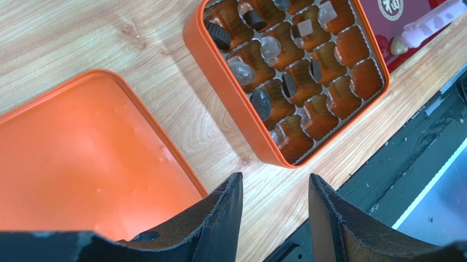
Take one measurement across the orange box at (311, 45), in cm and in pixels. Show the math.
Actual size ≈ 19.4 cm
Edges: (222, 102), (364, 13)
Apparent size = sqrt((364 - 222)^2 + (102 - 13)^2) = 168 px
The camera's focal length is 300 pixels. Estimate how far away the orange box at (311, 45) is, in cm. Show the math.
Distance = focal length * actual size / apparent size = 300 * 19.4 / 168 = 34.6 cm
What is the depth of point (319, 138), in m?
0.330
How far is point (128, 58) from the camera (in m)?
0.277
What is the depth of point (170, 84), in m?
0.296
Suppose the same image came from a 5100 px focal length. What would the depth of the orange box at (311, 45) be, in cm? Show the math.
Distance = focal length * actual size / apparent size = 5100 * 19.4 / 168 = 588.9 cm
